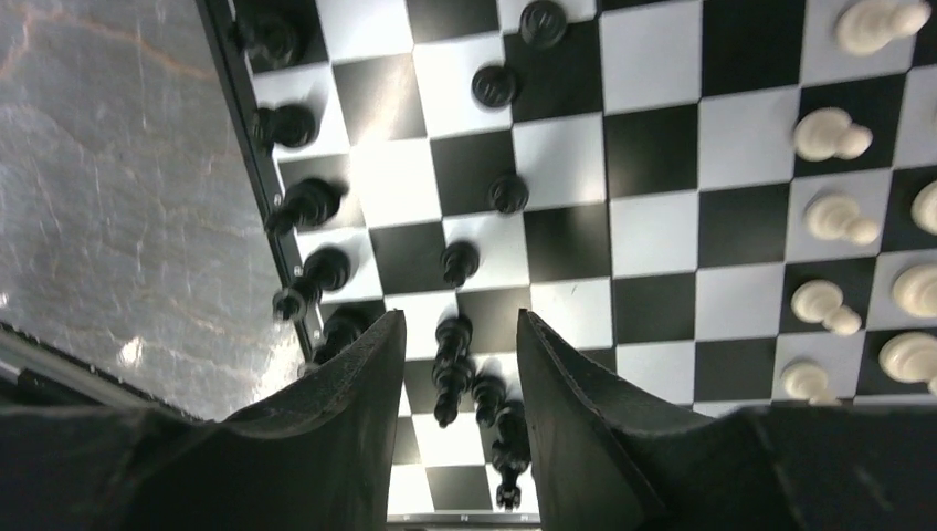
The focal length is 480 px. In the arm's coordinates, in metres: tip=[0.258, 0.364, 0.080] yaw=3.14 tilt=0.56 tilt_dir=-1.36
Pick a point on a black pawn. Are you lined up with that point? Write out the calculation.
Black pawn: pixel (460, 259)
Going straight down, the gripper lands at: (475, 275)
Error right in the image: about -0.006 m
Error up in the image: about 0.007 m
Image right, in the arm's axes = (cos(yaw), sin(yaw)) = (cos(3.14), sin(3.14)) = (-1.000, 0.002)
Image up, in the arm's axes = (-sin(yaw), cos(yaw)) = (-0.002, -1.000)
Move = error right * image right + error up * image up = -0.006 * (-1.000, 0.002) + 0.007 * (-0.002, -1.000) = (0.006, -0.007) m
New position = tip + move = (0.258, 0.364) + (0.006, -0.007) = (0.264, 0.357) m
Distance to move = sqrt(0.006^2 + (-0.007)^2) = 0.009 m
Lined up (within 0.02 m)? 0.009 < 0.02, so yes
